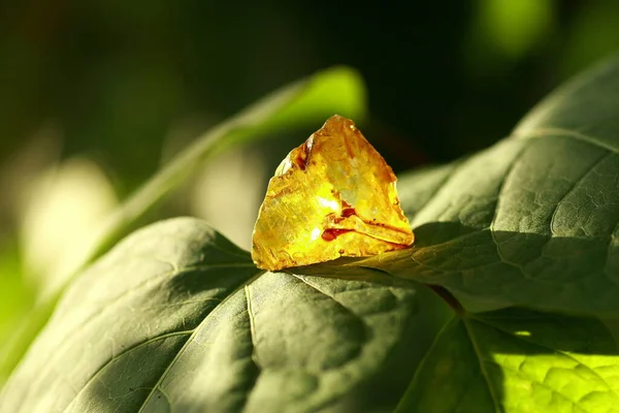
The estimated depth of pixel <376, 321> from the camera is 13.2 cm.
The 3D distance between pixel <336, 168> and the yellow amber gemstone at <330, 203> comes to 0.5 cm.
Seen from the camera, the yellow amber gemstone lies at a depth of 16.0 cm.
The distance separating pixel <456, 226> and pixel <376, 321> is roughly 3.1 cm.
Pixel <204, 343> is at a depth of 14.3 cm.
From where the picture was taken, pixel <456, 226> is about 15.8 cm away.
Pixel <336, 168> sits 15.9 cm from the camera.
